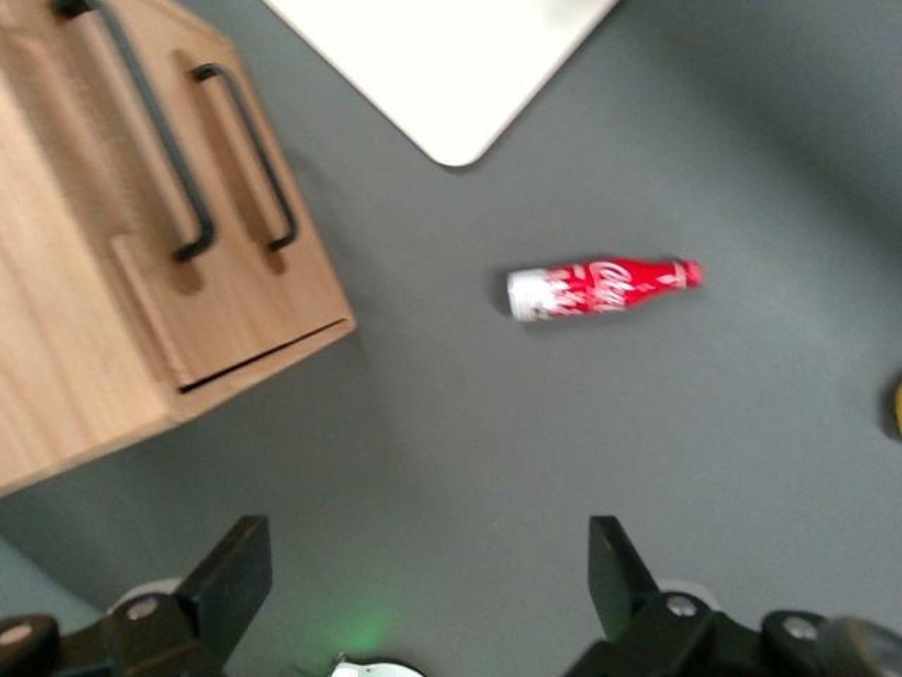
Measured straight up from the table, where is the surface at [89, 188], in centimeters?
32.0 cm
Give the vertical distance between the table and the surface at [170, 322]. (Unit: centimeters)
31.3 cm
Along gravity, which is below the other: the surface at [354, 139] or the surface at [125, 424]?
the surface at [354, 139]
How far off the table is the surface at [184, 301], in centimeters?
29.1 cm
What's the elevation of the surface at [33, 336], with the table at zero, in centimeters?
34.3 cm
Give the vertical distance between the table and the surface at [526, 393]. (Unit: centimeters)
0.0 cm
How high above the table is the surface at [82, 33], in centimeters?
26.8 cm
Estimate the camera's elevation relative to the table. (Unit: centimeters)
60.7 cm
